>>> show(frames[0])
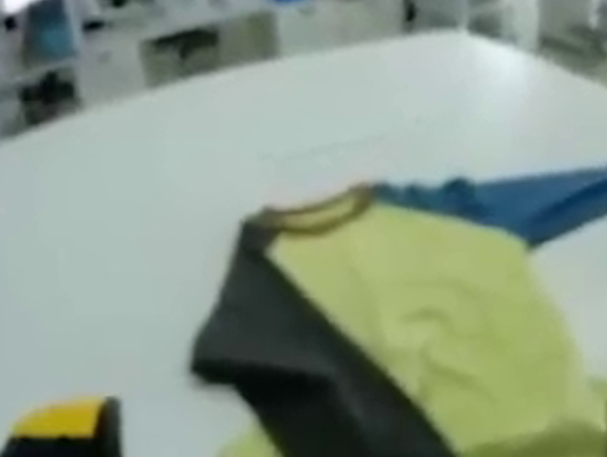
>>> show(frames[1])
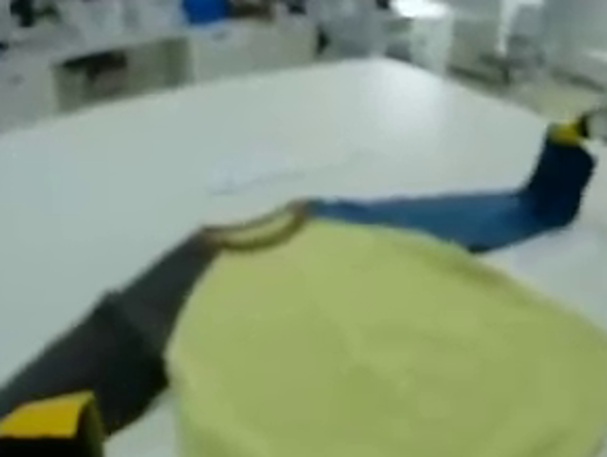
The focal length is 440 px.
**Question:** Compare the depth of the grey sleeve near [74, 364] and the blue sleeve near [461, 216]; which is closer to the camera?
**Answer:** the grey sleeve

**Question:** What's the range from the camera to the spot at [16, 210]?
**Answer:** 59.0 cm

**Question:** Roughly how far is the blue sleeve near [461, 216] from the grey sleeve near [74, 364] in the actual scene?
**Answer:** 47.0 cm

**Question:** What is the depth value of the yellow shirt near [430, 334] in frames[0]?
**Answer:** 35.5 cm

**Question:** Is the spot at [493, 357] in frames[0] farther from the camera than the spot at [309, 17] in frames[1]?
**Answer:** no

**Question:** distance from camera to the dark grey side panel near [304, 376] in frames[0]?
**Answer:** 31.5 cm

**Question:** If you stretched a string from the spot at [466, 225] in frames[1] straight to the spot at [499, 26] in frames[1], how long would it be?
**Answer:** 402.2 cm

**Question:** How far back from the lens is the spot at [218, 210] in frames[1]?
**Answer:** 57.3 cm

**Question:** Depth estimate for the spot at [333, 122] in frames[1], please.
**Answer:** 83.8 cm

